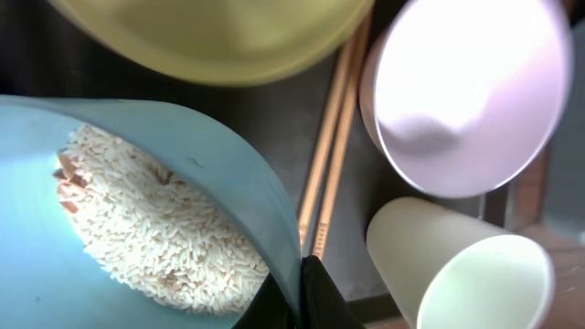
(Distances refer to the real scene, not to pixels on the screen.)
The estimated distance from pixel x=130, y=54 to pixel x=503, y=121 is 22.2 cm.
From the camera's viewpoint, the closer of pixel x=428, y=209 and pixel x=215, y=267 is pixel x=215, y=267.
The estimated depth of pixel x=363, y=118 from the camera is 19.1 cm.
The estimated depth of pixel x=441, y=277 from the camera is 13.6 cm.
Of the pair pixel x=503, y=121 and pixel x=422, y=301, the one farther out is pixel x=503, y=121.
